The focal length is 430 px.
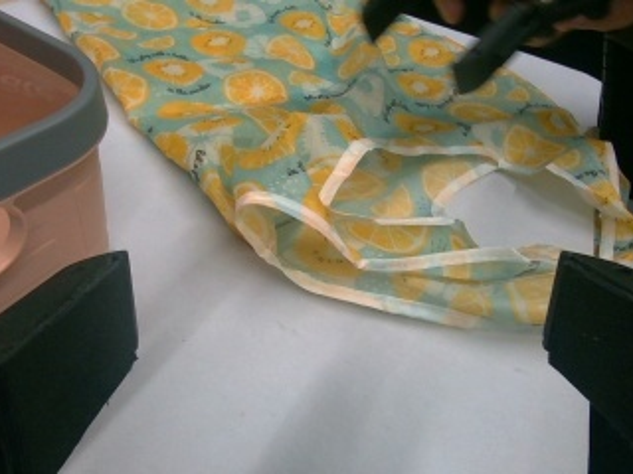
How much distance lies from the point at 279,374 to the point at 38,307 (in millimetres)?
125

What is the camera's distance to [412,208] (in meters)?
0.26

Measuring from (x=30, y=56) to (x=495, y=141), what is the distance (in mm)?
292

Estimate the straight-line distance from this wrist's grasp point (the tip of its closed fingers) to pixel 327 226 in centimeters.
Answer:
8.5

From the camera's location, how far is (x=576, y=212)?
0.30m

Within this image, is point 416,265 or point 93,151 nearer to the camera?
point 93,151

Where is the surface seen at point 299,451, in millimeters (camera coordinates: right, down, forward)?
(-6, 79, 157)

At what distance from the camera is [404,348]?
19.7 centimetres

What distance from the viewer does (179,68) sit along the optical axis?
1.039 feet

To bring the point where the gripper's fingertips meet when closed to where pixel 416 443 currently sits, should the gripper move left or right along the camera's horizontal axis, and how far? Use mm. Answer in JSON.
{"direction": "right", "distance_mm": 33}

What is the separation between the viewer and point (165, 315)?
185 millimetres

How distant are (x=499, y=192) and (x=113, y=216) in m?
0.24

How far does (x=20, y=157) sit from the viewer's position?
11.3 cm

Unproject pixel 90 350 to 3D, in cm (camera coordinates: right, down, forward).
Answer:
(-3.8, 1.9, 6.9)

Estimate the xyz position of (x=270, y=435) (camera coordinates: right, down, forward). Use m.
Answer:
(-0.017, 0.074, 0.159)

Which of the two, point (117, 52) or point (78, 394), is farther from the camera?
point (117, 52)

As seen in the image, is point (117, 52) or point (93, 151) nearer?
point (93, 151)

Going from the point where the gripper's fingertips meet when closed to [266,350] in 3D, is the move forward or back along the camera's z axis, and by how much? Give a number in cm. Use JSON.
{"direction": "forward", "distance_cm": 6.9}

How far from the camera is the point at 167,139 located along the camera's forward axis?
0.824 ft

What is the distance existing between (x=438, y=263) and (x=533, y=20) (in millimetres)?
126

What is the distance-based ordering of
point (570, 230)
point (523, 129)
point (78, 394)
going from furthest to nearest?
point (523, 129) > point (570, 230) > point (78, 394)

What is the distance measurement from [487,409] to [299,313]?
9.0 centimetres

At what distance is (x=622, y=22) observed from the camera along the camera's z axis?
26.4cm

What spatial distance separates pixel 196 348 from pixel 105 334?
0.11m

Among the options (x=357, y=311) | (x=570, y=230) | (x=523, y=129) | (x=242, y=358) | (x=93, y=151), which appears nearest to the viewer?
(x=93, y=151)

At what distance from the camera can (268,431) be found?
16.0cm

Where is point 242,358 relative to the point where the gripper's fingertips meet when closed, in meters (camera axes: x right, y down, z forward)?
(-0.037, 0.043, 0.065)
